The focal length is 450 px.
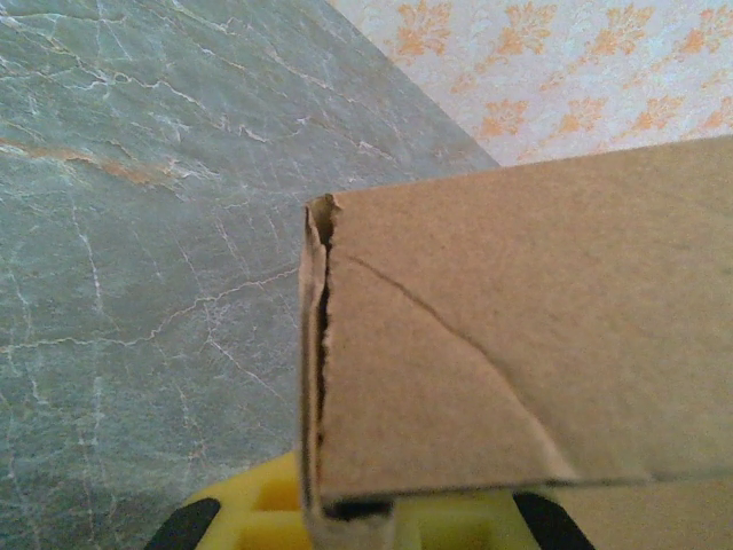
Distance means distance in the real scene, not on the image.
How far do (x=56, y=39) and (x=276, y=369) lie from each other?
12.2 cm

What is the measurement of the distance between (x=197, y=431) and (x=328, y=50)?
26.2 cm

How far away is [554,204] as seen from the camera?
80mm

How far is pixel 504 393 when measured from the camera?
61 millimetres

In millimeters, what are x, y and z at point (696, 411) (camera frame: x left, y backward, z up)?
(-44, -58, -18)

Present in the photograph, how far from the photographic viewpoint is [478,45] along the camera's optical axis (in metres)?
0.396

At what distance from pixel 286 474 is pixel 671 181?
86mm

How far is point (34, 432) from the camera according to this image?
9.0 cm

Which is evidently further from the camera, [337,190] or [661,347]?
[337,190]

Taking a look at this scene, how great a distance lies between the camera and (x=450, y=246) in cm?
7.6

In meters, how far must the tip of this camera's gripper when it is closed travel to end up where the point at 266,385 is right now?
0.053

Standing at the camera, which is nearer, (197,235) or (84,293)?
(84,293)

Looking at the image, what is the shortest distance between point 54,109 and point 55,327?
66 mm

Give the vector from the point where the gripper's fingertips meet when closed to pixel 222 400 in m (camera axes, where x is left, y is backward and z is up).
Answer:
(0.039, -0.030, 0.000)

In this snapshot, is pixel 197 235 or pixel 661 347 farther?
pixel 197 235

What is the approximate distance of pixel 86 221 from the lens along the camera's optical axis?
0.118 m

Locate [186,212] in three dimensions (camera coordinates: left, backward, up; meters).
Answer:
(0.056, -0.145, 0.020)

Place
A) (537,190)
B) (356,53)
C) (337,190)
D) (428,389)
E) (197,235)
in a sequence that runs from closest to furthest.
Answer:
1. (428,389)
2. (537,190)
3. (197,235)
4. (337,190)
5. (356,53)

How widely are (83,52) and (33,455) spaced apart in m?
0.123

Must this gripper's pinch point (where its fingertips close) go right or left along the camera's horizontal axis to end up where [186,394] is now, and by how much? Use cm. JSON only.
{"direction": "left", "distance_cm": 4.7}

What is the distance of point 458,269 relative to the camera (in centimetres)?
7.3

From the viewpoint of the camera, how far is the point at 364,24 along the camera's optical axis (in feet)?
1.192

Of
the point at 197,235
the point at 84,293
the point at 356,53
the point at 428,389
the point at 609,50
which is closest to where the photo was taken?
the point at 428,389

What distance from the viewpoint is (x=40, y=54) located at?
131 millimetres

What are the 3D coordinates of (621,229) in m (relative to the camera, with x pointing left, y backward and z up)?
(-0.044, -0.076, 0.008)

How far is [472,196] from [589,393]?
0.130 feet

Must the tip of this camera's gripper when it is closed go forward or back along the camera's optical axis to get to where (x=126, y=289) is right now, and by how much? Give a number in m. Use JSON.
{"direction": "forward", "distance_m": 0.024}
